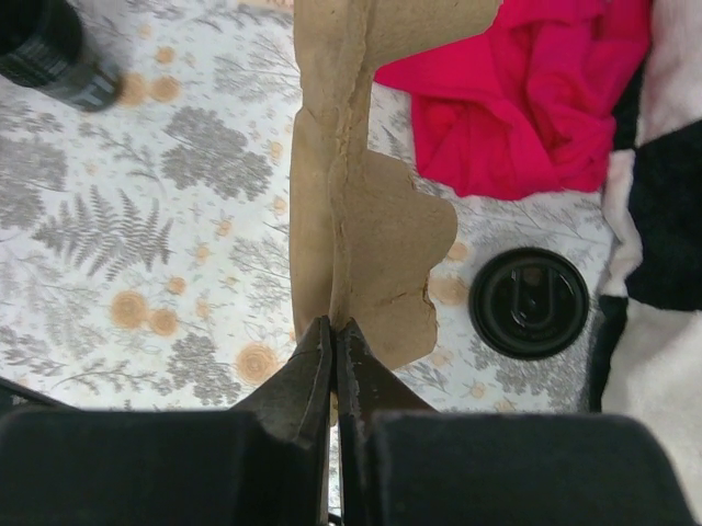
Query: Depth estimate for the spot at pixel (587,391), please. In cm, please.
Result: 45.1
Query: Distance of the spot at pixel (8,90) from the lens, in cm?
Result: 51.8
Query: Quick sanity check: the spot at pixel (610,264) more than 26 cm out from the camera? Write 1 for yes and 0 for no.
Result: 1
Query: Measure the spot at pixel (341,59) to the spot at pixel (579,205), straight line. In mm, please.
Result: 415
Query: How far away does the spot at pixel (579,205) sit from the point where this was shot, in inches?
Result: 18.4
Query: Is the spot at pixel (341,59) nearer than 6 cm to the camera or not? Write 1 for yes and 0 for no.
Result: 0
